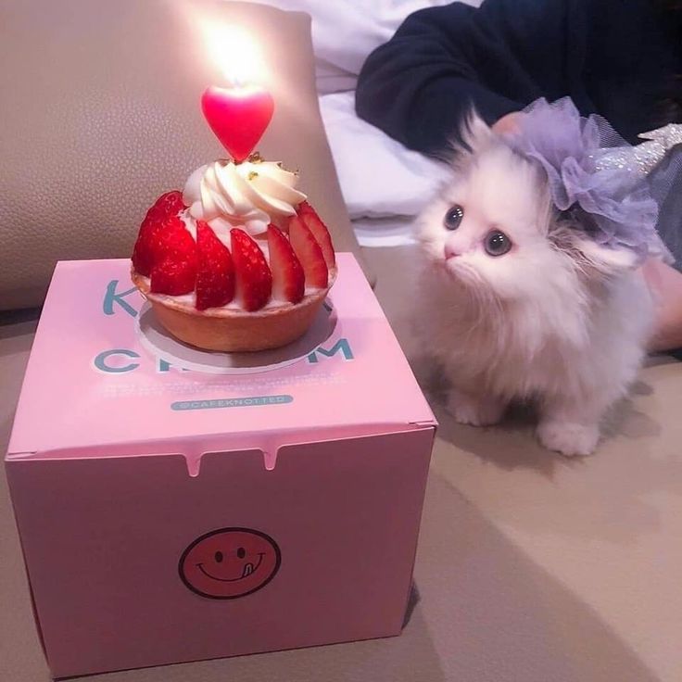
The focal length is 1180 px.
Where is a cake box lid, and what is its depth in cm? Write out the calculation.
Location: (193, 405)
Edge pixels: (26, 379), (415, 383)
Apparent size = √((415 - 26)² + (383 - 379)²) = 389 px
Real size ≈ 15.1 cm
Distance = focal length × real size / apparent size = 1180 × 15.1 / 389 = 45.8 cm
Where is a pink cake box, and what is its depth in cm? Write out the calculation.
Location: (213, 484)
Edge pixels: (9, 480), (421, 491)
Apparent size = √((421 - 9)² + (491 - 480)²) = 412 px
Real size ≈ 15.9 cm
Distance = focal length × real size / apparent size = 1180 × 15.9 / 412 = 45.5 cm
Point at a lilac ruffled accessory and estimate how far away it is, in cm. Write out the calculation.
Location: (591, 175)
Edge pixels: (530, 105), (663, 255)
Apparent size = √((663 - 530)² + (255 - 105)²) = 200 px
Real size ≈ 8.7 cm
Distance = focal length × real size / apparent size = 1180 × 8.7 / 200 = 51.3 cm
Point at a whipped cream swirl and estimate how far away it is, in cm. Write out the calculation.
Location: (242, 195)
Edge pixels: (183, 196), (302, 193)
Apparent size = √((302 - 183)² + (196 - 193)²) = 119 px
Real size ≈ 4.8 cm
Distance = focal length × real size / apparent size = 1180 × 4.8 / 119 = 47.6 cm
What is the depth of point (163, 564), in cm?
45.7
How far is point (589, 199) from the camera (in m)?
0.503
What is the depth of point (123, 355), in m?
0.475
